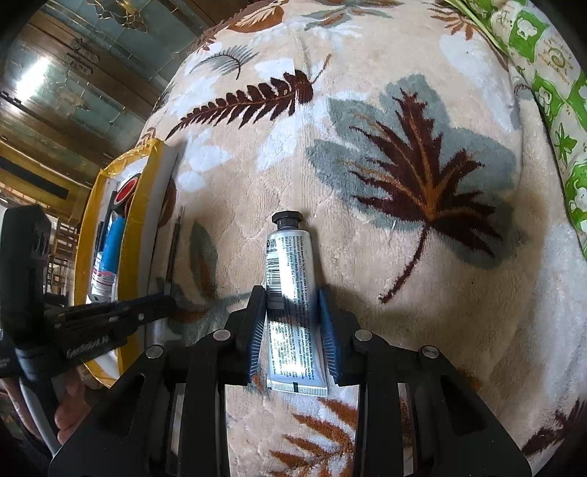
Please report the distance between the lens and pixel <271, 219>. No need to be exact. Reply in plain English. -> I'd estimate 13 centimetres.
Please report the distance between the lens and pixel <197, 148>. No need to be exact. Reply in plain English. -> I'd estimate 21 centimetres.
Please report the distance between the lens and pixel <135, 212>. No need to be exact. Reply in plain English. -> I'd estimate 19 centimetres.
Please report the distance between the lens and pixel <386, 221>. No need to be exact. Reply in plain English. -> I'd estimate 11 centimetres.
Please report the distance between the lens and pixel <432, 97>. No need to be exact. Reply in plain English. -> I'd estimate 11 centimetres.
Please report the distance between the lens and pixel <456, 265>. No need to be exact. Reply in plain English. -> I'd estimate 9 centimetres.
